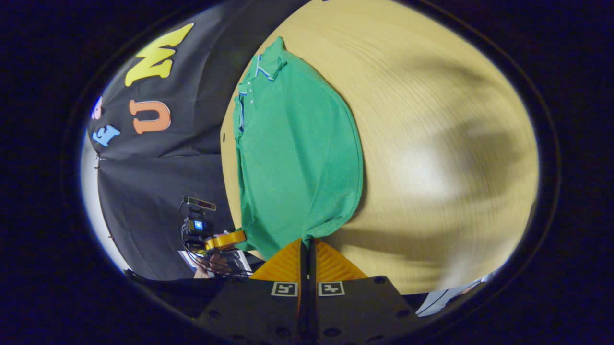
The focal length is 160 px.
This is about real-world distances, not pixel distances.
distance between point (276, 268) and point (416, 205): 117 mm.
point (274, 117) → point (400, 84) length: 214 mm.
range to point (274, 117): 251 mm.
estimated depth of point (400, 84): 91 mm.
